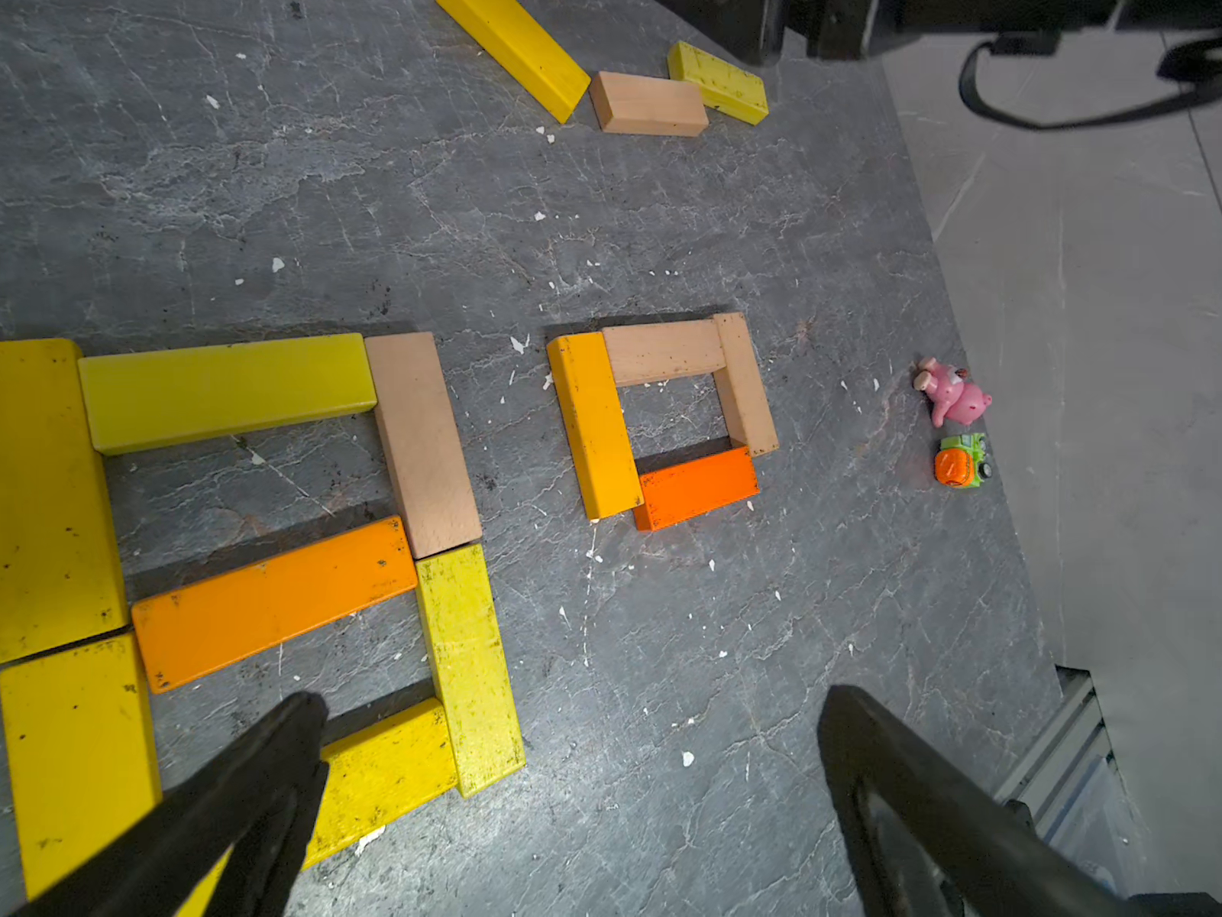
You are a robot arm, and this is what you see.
**Question:** The building block at pixel <272, 604> width? [m]
**Answer:** 0.028 meters

